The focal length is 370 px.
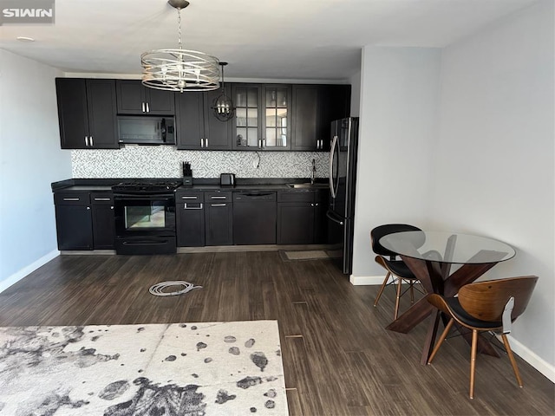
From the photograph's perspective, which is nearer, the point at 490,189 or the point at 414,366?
the point at 414,366

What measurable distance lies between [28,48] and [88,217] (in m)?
2.12

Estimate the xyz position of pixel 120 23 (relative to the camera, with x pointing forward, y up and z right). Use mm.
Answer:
(3021, 1504, -1284)

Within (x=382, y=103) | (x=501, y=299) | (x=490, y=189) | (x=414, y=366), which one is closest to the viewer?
(x=501, y=299)

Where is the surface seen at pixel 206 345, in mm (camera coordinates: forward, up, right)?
(2777, -1031, -530)

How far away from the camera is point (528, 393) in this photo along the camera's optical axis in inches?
89.7

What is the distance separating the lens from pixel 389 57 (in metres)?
3.72

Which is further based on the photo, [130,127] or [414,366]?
[130,127]

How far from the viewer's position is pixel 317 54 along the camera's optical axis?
3.97 meters

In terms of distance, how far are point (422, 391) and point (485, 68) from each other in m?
2.57

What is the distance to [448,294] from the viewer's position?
8.97 feet

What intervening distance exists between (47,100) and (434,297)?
16.6 ft

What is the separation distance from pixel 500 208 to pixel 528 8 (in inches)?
56.5

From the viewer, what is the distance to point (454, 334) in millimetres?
2979

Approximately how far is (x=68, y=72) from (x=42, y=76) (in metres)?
0.50

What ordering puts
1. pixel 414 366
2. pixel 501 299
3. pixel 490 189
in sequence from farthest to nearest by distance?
pixel 490 189 > pixel 414 366 > pixel 501 299

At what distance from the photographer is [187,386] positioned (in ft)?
7.56

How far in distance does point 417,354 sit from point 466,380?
37 cm

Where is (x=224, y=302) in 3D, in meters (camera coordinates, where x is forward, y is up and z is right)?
(3.55, -0.91, -0.51)

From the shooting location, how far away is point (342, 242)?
4.29 meters

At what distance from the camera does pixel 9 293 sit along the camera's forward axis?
3768 mm

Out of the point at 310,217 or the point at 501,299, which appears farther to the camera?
the point at 310,217

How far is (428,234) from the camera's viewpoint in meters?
3.16
